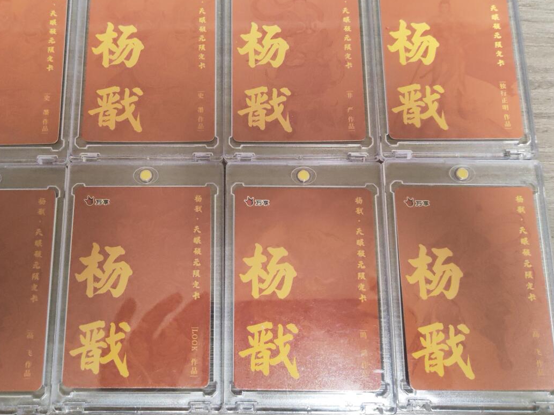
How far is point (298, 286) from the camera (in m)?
0.257
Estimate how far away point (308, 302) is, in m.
0.259
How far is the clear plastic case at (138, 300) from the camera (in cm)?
26.0
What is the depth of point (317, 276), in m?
0.259
